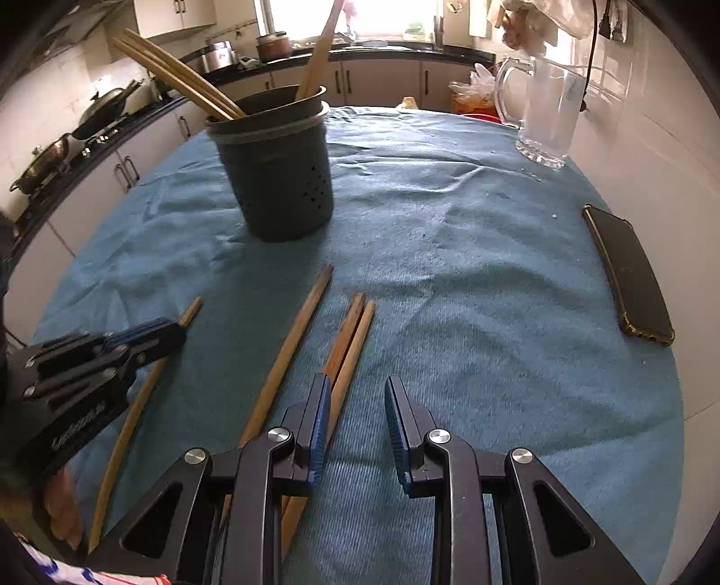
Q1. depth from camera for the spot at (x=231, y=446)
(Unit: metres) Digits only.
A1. 0.120

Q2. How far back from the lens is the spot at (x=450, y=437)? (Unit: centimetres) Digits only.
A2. 7.9

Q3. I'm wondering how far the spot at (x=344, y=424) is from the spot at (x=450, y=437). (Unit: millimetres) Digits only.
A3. 61

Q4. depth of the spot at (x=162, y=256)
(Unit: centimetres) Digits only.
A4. 20.5

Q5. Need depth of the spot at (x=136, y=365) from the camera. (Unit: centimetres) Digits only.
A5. 11.3

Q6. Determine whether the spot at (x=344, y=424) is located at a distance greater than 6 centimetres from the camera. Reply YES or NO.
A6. YES.

